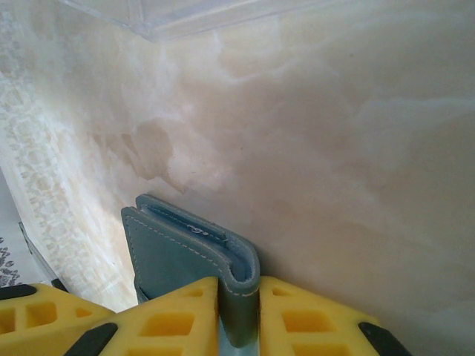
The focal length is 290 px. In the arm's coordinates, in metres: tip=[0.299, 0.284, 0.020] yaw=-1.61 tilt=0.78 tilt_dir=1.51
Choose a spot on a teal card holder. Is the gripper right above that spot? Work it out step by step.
Teal card holder: pixel (171, 253)
Going straight down, the gripper lands at: (257, 277)
Gap right in the picture ≈ -0.027 m
Gap up in the picture ≈ 0.005 m
Picture right, in the arm's axes = (cos(yaw), sin(yaw)) = (cos(-1.61), sin(-1.61)) = (-0.039, -0.999)
Picture up, in the arm's axes = (-sin(yaw), cos(yaw)) = (0.999, -0.039)
Move = gap right × picture right + gap up × picture up = -0.027 × (-0.039, -0.999) + 0.005 × (0.999, -0.039) = (0.006, 0.027) m
Target = tip + move = (0.299, 0.284) + (0.006, 0.027) = (0.305, 0.311) m
Distance to move = √(0.006² + 0.027²) = 0.028 m
Lined up (within 0.02 m)? 0.028 ≥ 0.02, so no
